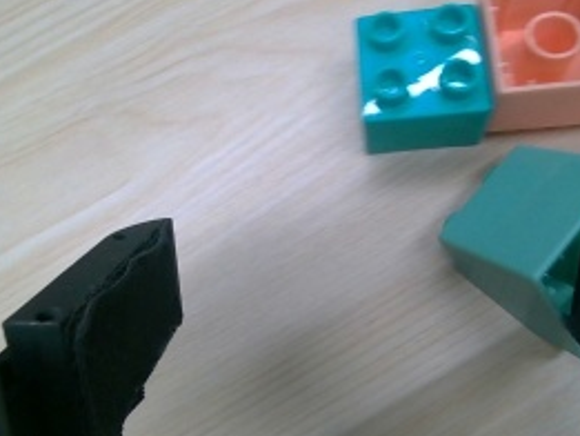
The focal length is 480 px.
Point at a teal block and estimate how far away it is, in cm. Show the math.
Position in the image: (425, 94)
Opposite edges: (419, 12), (430, 147)
Size in the image = sqrt((430 - 419)**2 + (147 - 12)**2) = 135 px
Actual size ~ 3.5 cm
Distance = focal length * actual size / size in the image = 480 * 3.5 / 135 = 12.4 cm
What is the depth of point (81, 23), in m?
0.166
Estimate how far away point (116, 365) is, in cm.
7.1
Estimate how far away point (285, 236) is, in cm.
13.3
